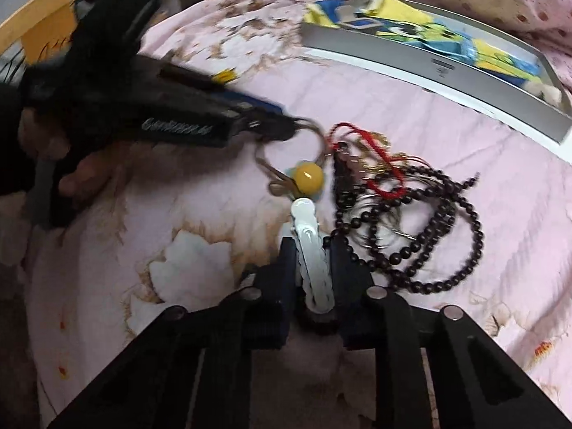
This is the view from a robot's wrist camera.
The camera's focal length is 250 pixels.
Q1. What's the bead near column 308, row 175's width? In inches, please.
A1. 0.6 inches.

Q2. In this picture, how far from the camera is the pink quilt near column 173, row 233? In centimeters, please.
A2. 12.7 centimeters.

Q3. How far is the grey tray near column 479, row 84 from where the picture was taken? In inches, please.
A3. 7.8 inches.

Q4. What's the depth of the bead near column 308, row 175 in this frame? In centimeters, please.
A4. 13.5 centimeters.

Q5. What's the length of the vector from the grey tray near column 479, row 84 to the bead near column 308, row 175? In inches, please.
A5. 8.0 inches.

